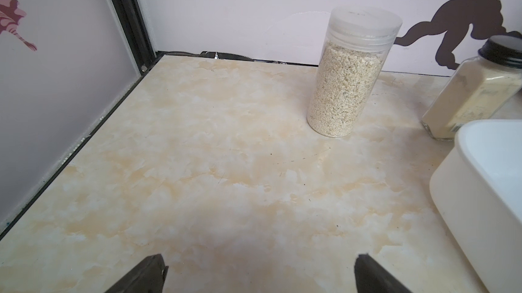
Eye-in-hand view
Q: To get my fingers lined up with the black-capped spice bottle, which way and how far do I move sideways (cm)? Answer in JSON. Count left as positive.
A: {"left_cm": -23.5}
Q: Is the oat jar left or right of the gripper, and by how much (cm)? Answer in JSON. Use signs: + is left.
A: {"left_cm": -9.4}
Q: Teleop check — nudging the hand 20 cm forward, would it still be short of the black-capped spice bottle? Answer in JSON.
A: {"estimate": false}
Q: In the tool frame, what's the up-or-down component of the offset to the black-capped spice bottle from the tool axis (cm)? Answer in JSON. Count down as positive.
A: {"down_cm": -4.3}
